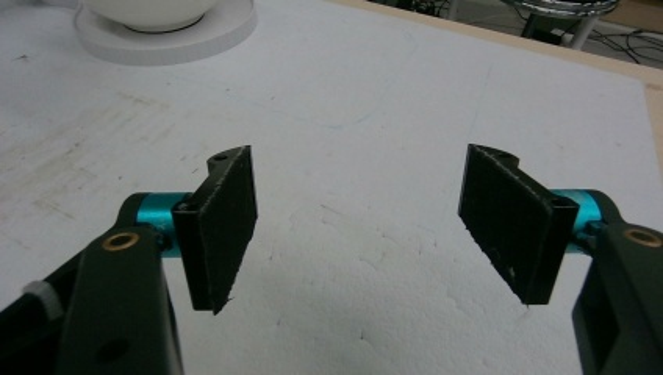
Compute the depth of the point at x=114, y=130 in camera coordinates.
It's about 9.2 inches away.
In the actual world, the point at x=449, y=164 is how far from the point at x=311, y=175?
approx 3.5 inches
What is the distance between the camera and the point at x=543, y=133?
Depth: 9.7 inches.
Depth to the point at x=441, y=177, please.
About 8.4 inches from the camera.
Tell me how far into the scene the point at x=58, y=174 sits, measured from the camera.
8.1 inches.
